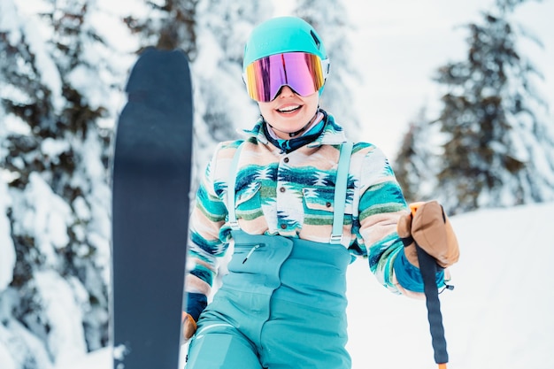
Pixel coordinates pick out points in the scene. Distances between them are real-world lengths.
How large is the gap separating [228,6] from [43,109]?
3.94 metres

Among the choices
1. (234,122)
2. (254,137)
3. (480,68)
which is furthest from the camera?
(480,68)

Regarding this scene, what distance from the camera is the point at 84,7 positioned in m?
7.17

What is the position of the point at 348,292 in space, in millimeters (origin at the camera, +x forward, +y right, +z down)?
(5035, 729, 1104)

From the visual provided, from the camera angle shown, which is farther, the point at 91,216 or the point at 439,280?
the point at 91,216

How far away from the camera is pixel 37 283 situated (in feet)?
20.0

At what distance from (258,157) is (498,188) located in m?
14.0

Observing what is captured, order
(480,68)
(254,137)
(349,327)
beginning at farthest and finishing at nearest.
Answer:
1. (480,68)
2. (349,327)
3. (254,137)

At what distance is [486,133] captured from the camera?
14.7 meters

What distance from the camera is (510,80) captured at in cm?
1475

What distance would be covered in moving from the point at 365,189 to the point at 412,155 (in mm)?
23079

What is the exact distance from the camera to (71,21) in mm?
7141

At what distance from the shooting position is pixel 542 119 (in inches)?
595

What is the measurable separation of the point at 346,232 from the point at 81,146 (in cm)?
637

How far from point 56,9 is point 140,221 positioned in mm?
6731

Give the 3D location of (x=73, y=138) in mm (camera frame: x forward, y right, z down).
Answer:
(7277, -3015, -680)

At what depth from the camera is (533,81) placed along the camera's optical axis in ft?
49.1

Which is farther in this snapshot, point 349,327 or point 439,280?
point 349,327

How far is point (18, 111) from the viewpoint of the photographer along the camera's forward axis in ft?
21.9

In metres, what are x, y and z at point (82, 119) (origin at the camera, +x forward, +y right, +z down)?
(7.25, -2.86, -0.96)

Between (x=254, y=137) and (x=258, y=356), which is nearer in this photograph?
(x=258, y=356)

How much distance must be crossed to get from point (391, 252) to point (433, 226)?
37 centimetres

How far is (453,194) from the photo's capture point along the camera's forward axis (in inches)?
580
